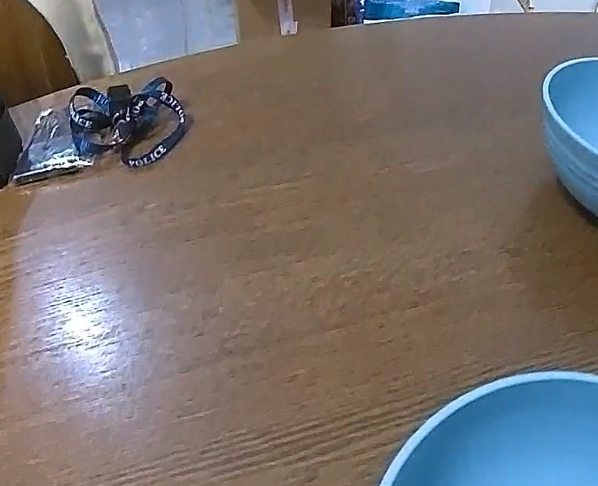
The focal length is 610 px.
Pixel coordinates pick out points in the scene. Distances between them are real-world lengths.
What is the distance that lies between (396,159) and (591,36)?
0.335 metres

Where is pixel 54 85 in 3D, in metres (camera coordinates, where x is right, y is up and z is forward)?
(-0.302, 0.201, 0.691)

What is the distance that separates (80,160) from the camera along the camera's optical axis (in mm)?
468

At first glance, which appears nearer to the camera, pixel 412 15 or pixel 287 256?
pixel 287 256

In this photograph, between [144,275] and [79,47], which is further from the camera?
[79,47]

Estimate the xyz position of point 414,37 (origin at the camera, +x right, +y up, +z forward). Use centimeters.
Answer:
(10.9, 21.0, 58.5)

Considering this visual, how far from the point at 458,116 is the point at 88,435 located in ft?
1.190

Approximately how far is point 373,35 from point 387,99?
0.415 ft

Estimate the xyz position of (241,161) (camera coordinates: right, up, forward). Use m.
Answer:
(-0.044, 0.061, 0.455)

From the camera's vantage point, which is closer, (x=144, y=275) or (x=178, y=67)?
(x=144, y=275)

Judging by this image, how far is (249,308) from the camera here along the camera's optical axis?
0.355 m

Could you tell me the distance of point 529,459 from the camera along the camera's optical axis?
227mm

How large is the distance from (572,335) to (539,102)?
0.253 meters

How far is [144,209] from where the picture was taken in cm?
42.8

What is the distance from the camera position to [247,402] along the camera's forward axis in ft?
1.018

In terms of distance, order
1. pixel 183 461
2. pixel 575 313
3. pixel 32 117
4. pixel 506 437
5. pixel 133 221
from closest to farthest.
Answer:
pixel 506 437, pixel 183 461, pixel 575 313, pixel 133 221, pixel 32 117

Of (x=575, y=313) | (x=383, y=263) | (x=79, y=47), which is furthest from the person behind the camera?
(x=79, y=47)

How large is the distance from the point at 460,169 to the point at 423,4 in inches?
59.11

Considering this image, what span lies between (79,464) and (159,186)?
0.216 metres

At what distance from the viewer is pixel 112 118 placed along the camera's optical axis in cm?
49.2

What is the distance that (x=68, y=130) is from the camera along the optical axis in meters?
0.502

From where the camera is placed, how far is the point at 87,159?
1.537ft

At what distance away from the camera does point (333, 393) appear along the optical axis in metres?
0.309
